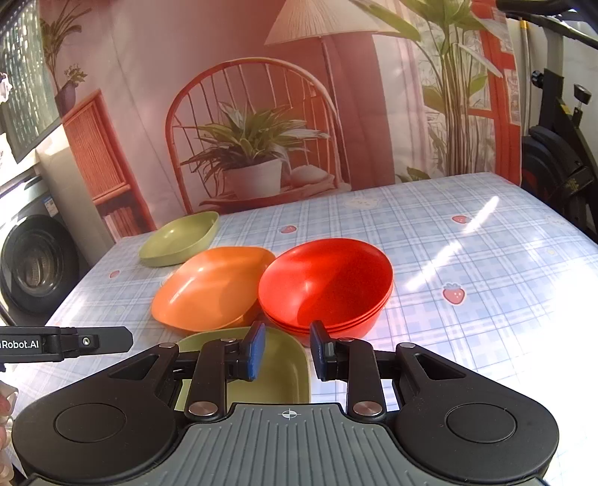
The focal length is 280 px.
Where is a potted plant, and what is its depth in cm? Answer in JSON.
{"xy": [250, 147], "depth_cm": 60.1}
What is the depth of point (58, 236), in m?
1.089
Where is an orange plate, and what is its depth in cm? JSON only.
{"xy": [212, 292], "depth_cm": 35.6}
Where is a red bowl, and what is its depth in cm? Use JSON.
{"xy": [333, 280], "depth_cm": 28.8}
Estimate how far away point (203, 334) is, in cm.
22.8
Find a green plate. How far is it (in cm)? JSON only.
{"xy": [185, 237], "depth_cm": 52.5}
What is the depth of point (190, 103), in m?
0.541
